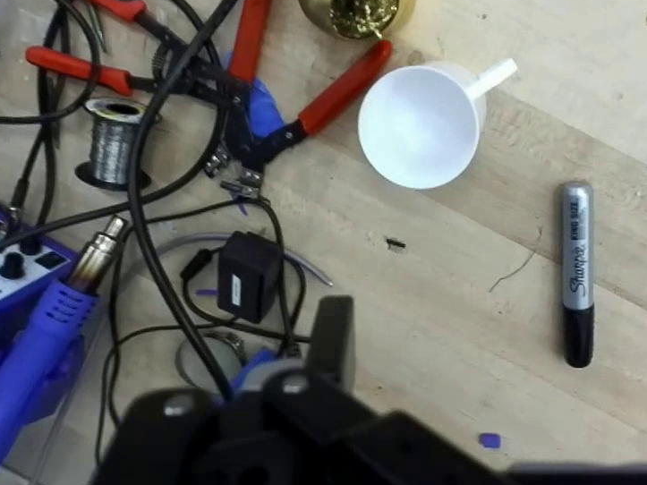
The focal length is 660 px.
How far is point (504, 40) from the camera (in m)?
0.44
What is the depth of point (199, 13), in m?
0.47
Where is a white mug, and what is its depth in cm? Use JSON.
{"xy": [424, 105], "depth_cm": 38.4}
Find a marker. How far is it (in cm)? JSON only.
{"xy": [574, 190], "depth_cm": 44.3}
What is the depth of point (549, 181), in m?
0.46
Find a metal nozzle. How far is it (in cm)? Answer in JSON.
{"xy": [97, 252], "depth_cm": 48.7}
